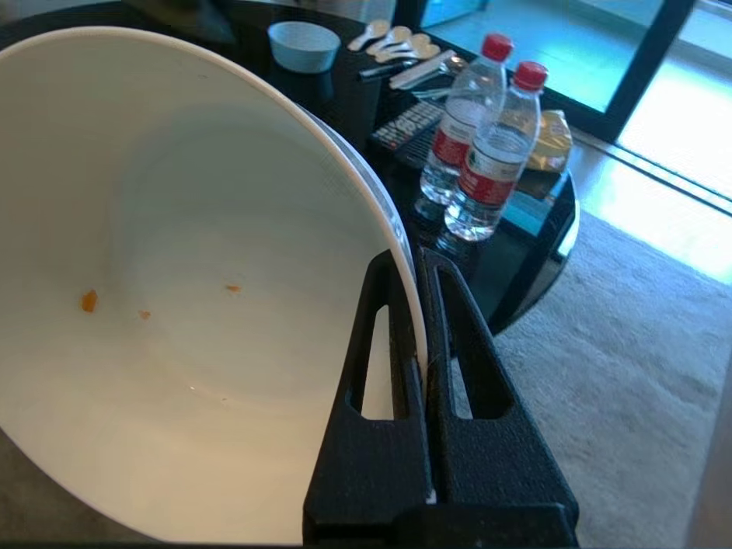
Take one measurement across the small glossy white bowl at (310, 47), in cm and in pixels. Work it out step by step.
True size ≈ 11.4 cm
Edges: (271, 47), (339, 47)
Size in pixels = 339 - 271 = 68 px
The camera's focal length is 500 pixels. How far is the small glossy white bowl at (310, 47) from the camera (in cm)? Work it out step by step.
Distance = focal length * true size / size in pixels = 500 * 11.4 / 68 = 83.8 cm
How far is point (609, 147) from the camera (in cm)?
182.8
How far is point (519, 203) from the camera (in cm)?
71.4
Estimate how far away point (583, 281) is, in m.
1.279
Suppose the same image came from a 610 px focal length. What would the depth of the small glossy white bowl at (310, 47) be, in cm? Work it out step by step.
Distance = focal length * true size / size in pixels = 610 * 11.4 / 68 = 102.3 cm
